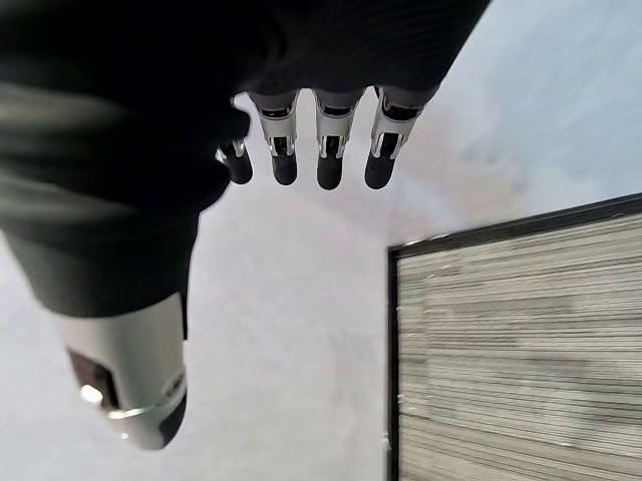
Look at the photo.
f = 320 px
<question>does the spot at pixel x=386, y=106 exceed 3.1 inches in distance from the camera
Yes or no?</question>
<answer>Yes.</answer>
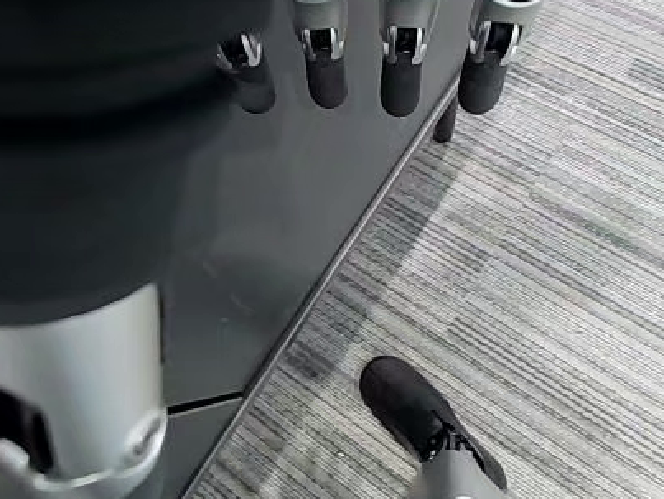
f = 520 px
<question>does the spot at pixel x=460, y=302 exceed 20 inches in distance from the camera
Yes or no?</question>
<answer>Yes.</answer>
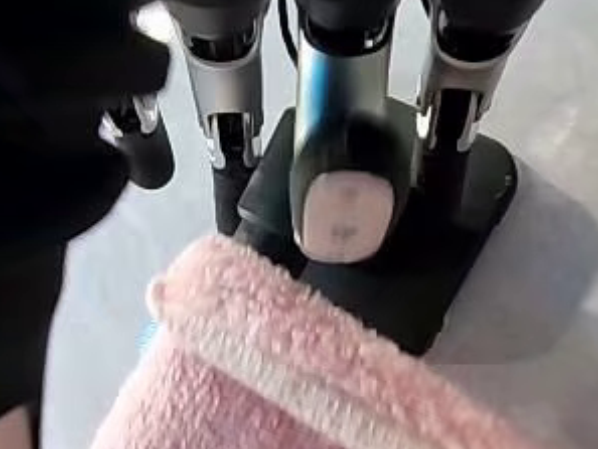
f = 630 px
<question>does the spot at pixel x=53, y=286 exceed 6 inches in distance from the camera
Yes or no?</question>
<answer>No.</answer>
